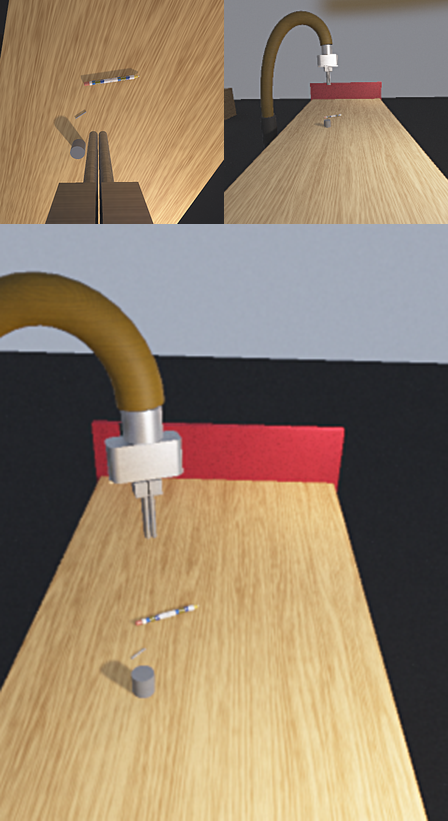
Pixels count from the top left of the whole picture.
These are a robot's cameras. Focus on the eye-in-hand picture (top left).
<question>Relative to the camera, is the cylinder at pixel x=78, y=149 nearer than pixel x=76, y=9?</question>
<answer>No</answer>
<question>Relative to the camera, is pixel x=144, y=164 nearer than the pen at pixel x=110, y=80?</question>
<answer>No</answer>
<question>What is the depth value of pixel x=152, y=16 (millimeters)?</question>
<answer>Approx. 301 mm</answer>
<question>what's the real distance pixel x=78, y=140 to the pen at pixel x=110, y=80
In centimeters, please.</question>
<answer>Approx. 16.4 cm</answer>
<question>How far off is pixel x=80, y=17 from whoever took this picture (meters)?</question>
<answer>Approx. 0.285 m</answer>
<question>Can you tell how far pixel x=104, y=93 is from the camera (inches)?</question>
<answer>Approx. 13.3 in</answer>
